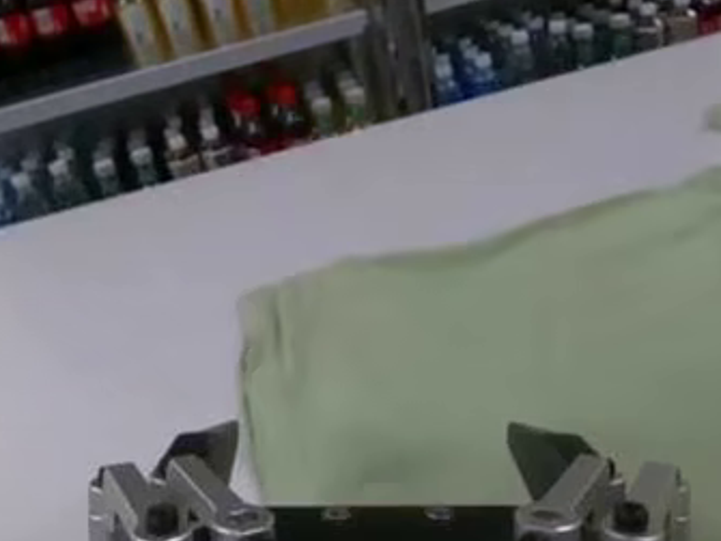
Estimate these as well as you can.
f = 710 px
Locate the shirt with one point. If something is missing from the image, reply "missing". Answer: <653, 296>
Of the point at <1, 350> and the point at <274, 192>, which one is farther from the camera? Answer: the point at <274, 192>
